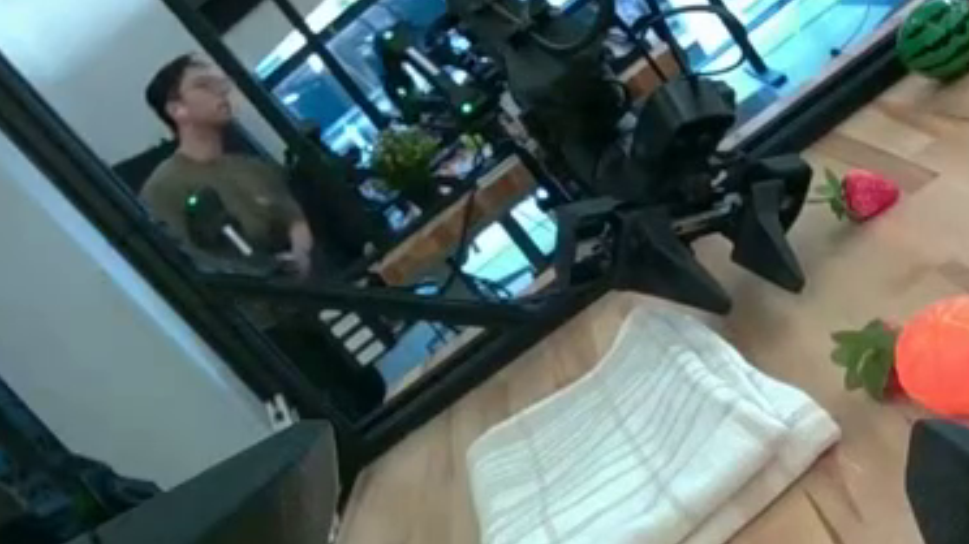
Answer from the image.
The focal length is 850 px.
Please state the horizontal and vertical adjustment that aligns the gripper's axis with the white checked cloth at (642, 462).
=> 2.8 cm right / 17.4 cm down
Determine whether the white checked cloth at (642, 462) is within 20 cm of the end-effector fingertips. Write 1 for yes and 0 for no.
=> 0
